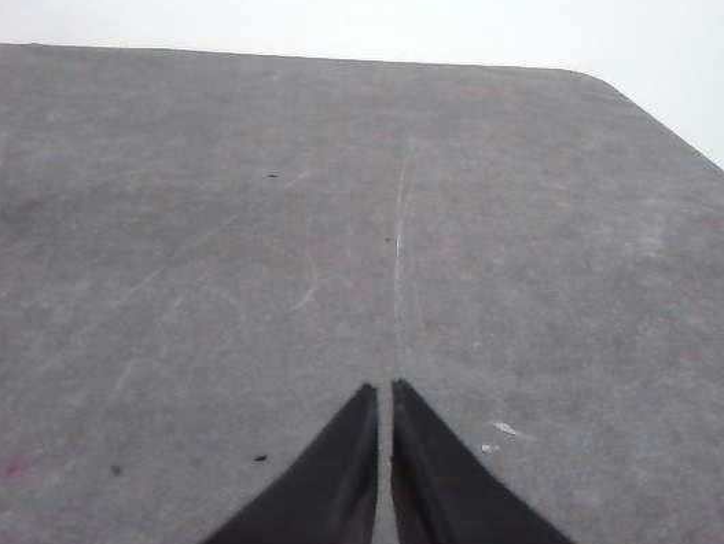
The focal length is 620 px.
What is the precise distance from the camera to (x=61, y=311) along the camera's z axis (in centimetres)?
31.0

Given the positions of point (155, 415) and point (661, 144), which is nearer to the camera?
point (155, 415)

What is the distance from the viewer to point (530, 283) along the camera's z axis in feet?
1.174

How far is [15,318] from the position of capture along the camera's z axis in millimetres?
304

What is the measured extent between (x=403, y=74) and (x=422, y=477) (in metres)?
0.621

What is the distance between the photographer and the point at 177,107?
535 millimetres

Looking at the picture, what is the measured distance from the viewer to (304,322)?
12.46 inches

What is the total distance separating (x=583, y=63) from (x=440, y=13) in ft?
0.565

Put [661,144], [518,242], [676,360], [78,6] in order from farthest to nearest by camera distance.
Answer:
[78,6]
[661,144]
[518,242]
[676,360]

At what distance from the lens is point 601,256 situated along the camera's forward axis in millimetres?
388

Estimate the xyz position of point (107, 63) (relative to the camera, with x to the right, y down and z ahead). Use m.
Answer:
(-0.247, -0.203, 0.613)

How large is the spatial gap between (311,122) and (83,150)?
0.179 metres

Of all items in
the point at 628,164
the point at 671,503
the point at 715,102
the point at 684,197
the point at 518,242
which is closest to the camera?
the point at 671,503

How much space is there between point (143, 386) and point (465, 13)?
1.761 feet

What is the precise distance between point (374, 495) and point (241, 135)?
42.8cm

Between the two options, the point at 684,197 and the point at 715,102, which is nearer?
the point at 684,197

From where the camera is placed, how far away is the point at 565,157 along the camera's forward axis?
0.508m

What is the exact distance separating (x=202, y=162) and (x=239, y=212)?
3.05 inches

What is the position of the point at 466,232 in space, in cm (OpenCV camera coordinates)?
(6.8, -2.5, 39.8)

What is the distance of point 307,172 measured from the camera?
45.3 cm

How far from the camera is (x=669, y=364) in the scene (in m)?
0.309

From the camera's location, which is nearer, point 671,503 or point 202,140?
point 671,503

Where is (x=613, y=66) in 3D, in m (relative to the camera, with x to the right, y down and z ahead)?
(0.281, -0.230, 0.683)
